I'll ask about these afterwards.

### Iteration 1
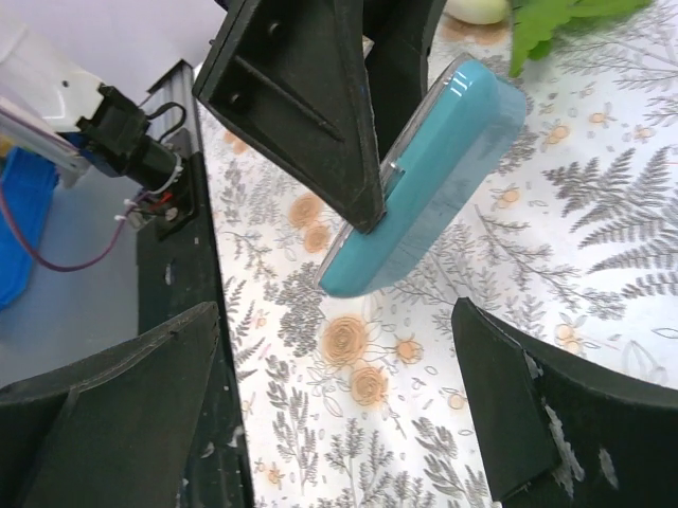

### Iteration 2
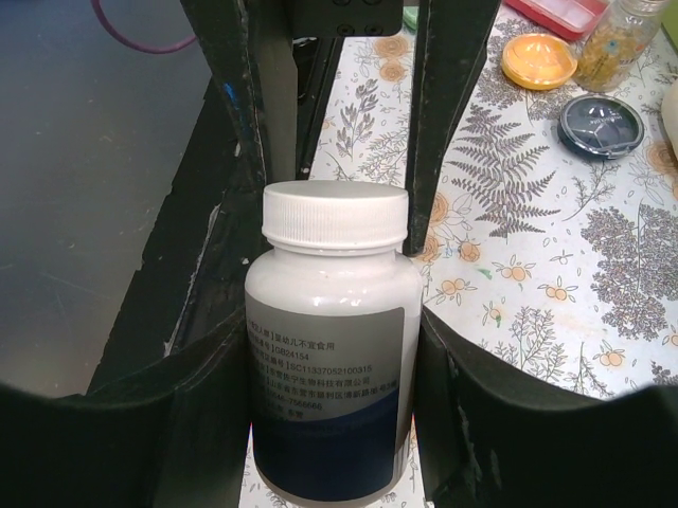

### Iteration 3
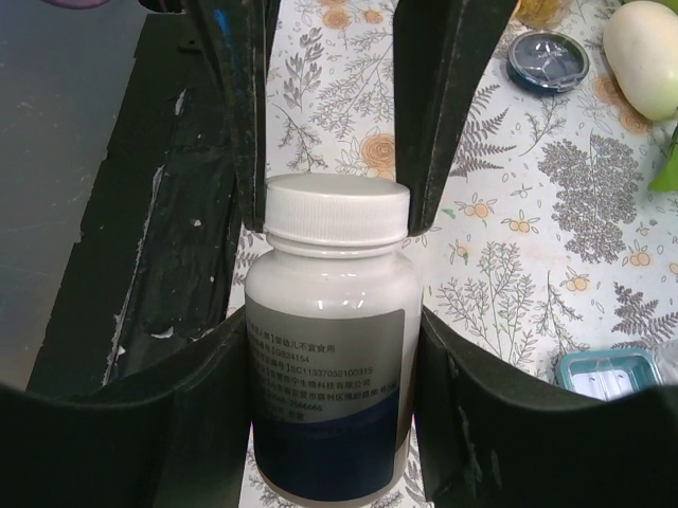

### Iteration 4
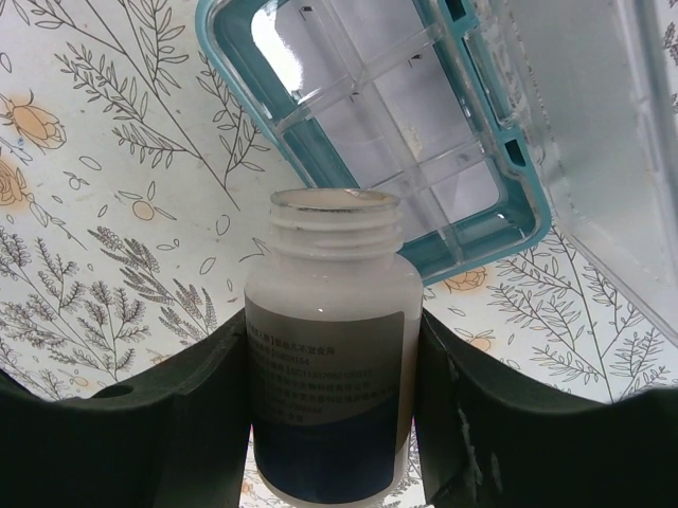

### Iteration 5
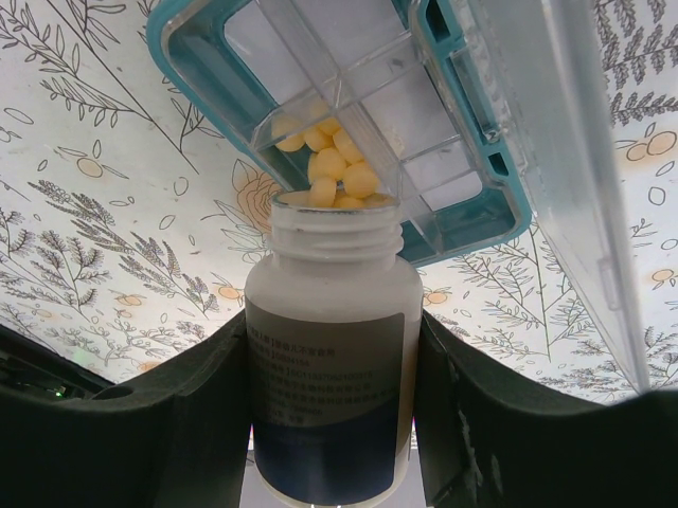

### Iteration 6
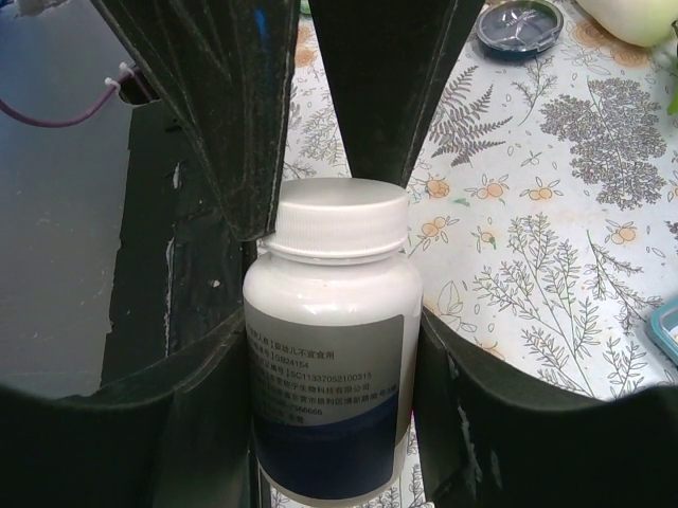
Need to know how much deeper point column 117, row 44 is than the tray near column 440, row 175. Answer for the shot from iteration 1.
The distance from the camera to point column 117, row 44 exceeds that to the tray near column 440, row 175 by 21.9 in.
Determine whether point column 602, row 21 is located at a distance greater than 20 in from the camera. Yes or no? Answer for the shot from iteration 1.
no
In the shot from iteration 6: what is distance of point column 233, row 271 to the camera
In camera coordinates, point column 233, row 271 has a depth of 13.5 in.
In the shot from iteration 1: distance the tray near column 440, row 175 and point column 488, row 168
The tray near column 440, row 175 and point column 488, row 168 are 1.3 in apart.
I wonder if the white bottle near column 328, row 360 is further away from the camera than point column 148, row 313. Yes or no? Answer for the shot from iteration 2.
no
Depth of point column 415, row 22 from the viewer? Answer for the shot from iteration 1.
Point column 415, row 22 has a depth from the camera of 8.1 in.
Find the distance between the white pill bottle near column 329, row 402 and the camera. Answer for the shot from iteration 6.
The white pill bottle near column 329, row 402 appears at a camera distance of 4.1 in.
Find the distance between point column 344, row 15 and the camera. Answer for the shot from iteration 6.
As far as I can tell, point column 344, row 15 is 4.7 in from the camera.
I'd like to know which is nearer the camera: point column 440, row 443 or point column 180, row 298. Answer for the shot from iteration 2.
Of point column 440, row 443 and point column 180, row 298, the one in front from the camera's view is point column 440, row 443.
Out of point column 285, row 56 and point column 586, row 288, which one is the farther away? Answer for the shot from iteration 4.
Looking at point column 285, row 56 and point column 586, row 288, the one further back is point column 586, row 288.
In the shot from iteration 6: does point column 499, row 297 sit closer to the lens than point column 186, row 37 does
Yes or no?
no
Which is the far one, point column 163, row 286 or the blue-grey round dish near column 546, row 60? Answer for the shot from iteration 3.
Between point column 163, row 286 and the blue-grey round dish near column 546, row 60, the more distant from the lens is the blue-grey round dish near column 546, row 60.
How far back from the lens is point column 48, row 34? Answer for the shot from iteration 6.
The depth of point column 48, row 34 is 23.0 in.
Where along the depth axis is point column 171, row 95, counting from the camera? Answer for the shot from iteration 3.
Seen from the camera, point column 171, row 95 lies at a depth of 15.5 in.
